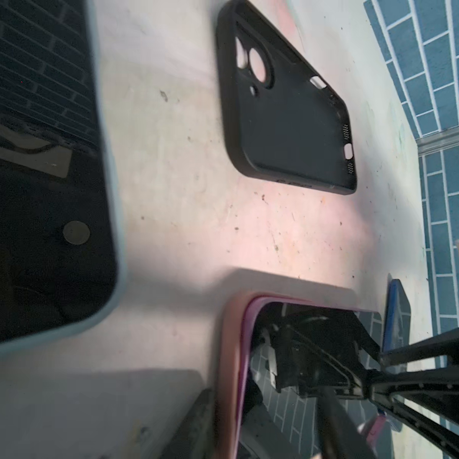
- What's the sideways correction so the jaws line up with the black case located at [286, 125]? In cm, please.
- 1.5cm right
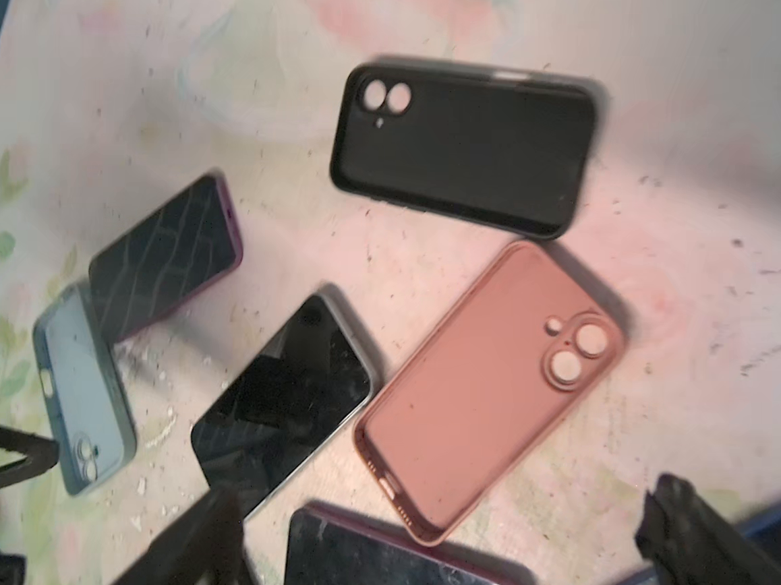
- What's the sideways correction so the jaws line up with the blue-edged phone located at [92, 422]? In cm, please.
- 27.4cm left
